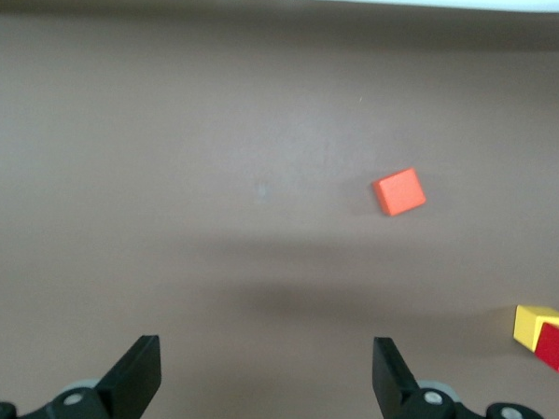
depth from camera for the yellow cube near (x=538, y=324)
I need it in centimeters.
47.6 cm
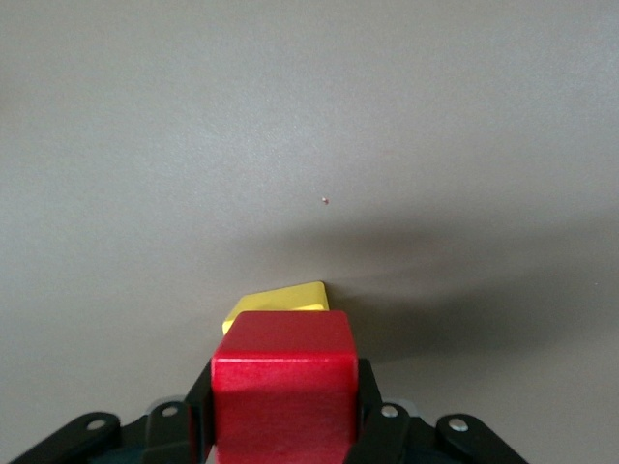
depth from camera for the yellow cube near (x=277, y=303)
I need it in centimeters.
20.0 cm
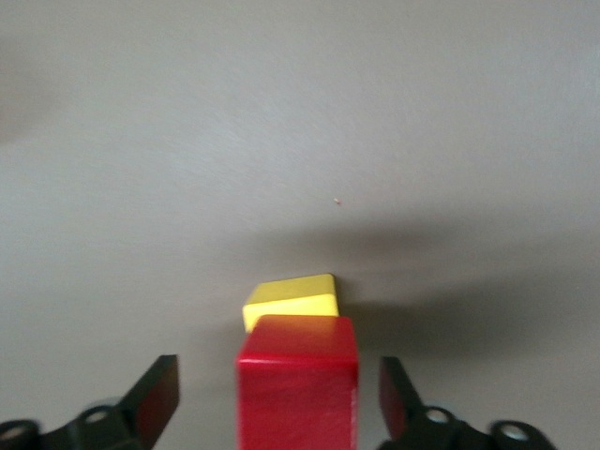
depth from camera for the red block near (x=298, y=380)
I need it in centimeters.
14.6 cm
